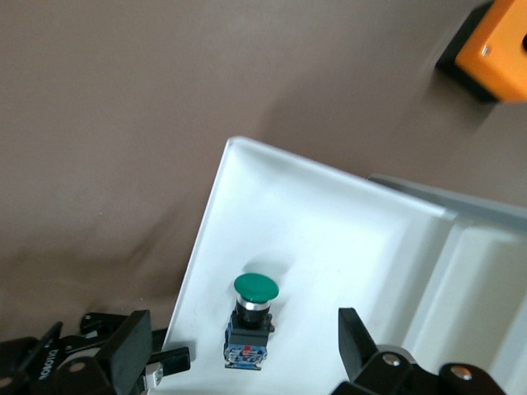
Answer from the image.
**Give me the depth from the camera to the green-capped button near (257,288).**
26.8 cm

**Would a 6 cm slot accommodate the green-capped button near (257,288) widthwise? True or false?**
True

